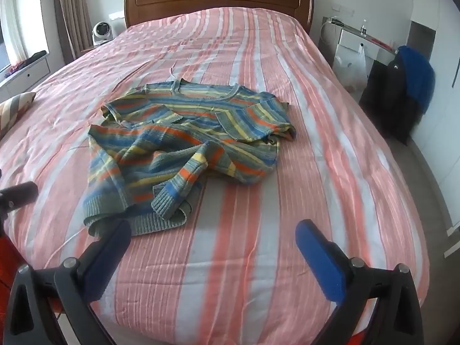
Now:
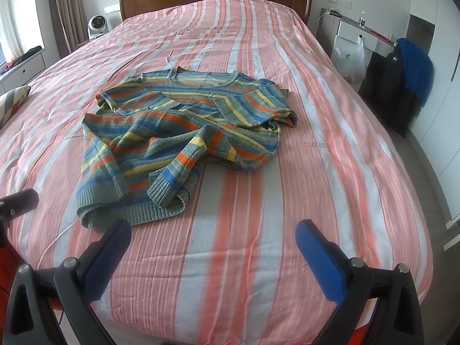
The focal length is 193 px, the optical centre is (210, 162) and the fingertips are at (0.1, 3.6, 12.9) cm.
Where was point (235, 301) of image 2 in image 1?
[233, 308]
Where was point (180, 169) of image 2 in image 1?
[183, 184]
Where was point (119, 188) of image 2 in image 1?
[125, 200]
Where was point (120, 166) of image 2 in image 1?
[125, 178]
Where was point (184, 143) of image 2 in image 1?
[186, 158]
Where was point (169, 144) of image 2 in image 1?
[172, 158]
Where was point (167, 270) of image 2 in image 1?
[169, 278]
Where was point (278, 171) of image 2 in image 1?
[276, 185]
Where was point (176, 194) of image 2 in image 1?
[178, 207]
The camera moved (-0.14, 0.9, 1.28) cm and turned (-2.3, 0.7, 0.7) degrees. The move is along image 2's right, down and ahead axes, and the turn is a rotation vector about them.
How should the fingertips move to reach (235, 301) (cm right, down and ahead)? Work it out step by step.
Match in image 1: (233, 308)
Lens distortion: too large to triangulate
Depth by eye ≈ 15.3 cm
Right of the camera ≈ 2.5 cm
Down from the camera ≈ 13.8 cm
From the fingertips = (right, down, depth) - fingertips = (2.5, 13.8, 15.3) - (0.1, 3.6, 12.9) = (2.4, 10.2, 2.4) cm
Between the fingers? no
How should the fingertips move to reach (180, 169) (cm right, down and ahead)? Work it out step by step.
Match in image 1: (183, 184)
Lens distortion: small
Without the rotation = (183, 184) rotated by (2.3, -0.7, -0.7) degrees = (181, 177)
Parallax in y = 177 - 169 = 8 px, too small to triangulate
Depth by eye ≈ 20.4 cm
Right of the camera = (x - centre x) · depth / focal length = (180 - 210) · 20.4 / 193 = -3.2 cm
Down from the camera = (y - centre y) · depth / focal length = (169 - 162) · 20.4 / 193 = 0.7 cm
From the fingertips = (right, down, depth) - fingertips = (-3.2, 0.7, 20.4) - (0.1, 3.6, 12.9) = (-3.3, -2.9, 7.5) cm
Between the fingers? no
